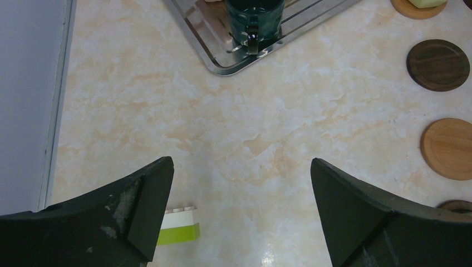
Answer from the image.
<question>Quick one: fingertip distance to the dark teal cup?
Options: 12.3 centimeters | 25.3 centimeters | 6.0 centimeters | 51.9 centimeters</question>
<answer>25.3 centimeters</answer>
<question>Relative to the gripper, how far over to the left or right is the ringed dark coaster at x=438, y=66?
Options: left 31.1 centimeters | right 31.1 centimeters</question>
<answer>right 31.1 centimeters</answer>
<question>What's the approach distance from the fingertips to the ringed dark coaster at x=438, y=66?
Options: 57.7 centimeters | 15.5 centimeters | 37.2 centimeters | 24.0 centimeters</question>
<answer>24.0 centimeters</answer>
